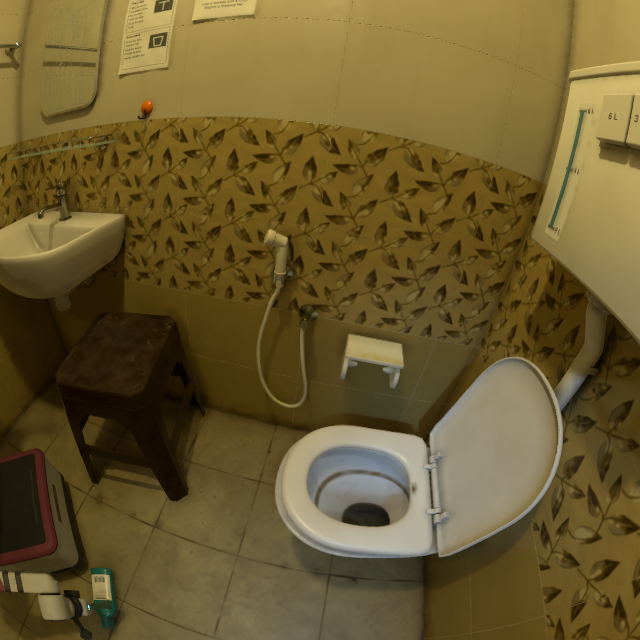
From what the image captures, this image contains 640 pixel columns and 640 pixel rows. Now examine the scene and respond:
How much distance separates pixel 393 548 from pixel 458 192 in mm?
843

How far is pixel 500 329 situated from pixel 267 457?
93.9 centimetres

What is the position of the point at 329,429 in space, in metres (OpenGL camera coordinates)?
(0.025, -0.287, -0.810)

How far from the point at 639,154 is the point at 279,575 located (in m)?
1.264

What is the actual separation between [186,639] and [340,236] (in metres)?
1.255

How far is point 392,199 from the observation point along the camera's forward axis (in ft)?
2.464

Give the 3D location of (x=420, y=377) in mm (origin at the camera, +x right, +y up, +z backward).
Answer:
(343, -196, -1047)

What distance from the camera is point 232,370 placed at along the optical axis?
1.156m

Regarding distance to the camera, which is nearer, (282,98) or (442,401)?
(282,98)

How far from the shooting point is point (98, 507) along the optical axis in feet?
2.666

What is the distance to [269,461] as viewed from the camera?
1139 mm

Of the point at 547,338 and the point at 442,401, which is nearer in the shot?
the point at 547,338

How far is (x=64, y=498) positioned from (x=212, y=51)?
1424 millimetres

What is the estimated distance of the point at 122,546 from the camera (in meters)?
0.729

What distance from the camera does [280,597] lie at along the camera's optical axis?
2.342 feet

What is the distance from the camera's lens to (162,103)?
2.184 feet

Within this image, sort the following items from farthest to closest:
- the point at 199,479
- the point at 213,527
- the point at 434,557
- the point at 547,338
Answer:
the point at 199,479 > the point at 213,527 > the point at 434,557 > the point at 547,338

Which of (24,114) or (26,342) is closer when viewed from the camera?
(24,114)

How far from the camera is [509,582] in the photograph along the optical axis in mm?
428

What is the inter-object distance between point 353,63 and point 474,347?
88.5 centimetres

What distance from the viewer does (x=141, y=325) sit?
93.9 cm

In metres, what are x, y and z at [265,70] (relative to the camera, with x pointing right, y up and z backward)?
(-0.132, 0.605, -0.607)

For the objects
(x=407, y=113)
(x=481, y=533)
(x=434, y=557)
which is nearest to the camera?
(x=481, y=533)
